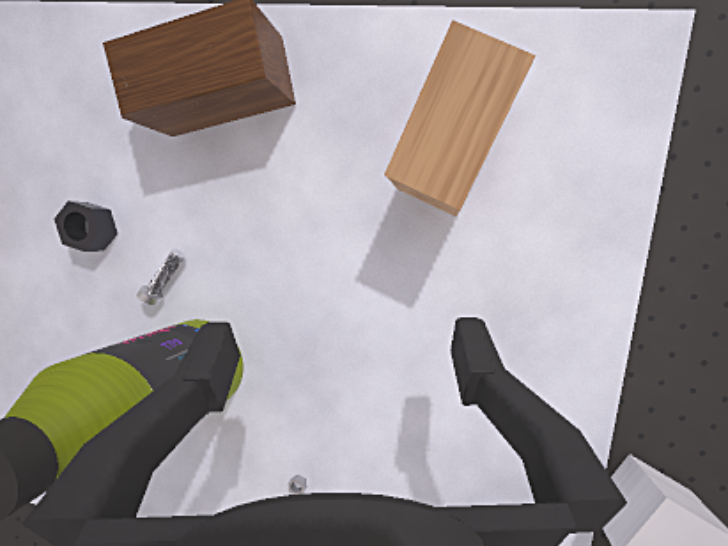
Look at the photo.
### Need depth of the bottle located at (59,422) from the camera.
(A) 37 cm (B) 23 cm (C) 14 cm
C

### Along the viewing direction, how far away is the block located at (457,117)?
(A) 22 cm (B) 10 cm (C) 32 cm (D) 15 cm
D

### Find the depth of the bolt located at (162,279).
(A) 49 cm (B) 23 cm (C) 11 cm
B

